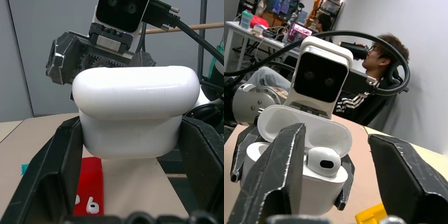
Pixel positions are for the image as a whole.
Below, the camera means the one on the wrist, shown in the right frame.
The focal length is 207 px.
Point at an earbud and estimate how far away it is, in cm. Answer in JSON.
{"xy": [324, 161], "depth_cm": 11.0}
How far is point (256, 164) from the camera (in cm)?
6.5
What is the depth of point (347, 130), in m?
0.157
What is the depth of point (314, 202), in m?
0.116
